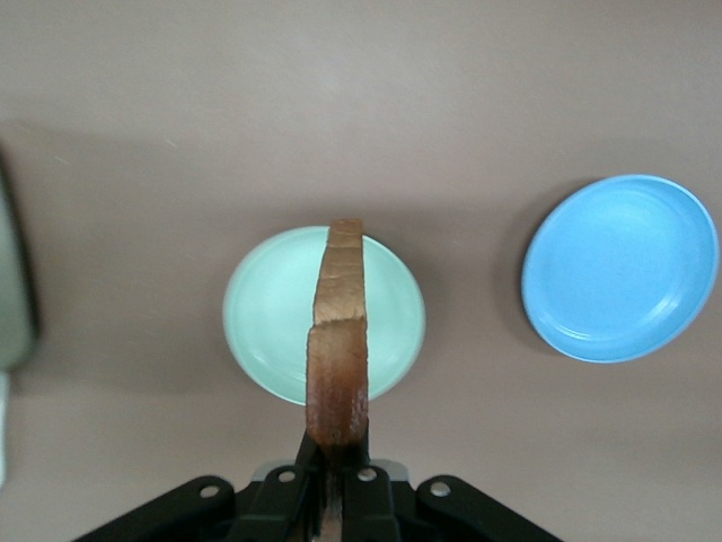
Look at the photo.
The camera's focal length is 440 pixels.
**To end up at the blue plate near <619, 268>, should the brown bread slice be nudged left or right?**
Right.

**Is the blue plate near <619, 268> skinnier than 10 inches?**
Yes.

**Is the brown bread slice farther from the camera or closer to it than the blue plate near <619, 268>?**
Closer.

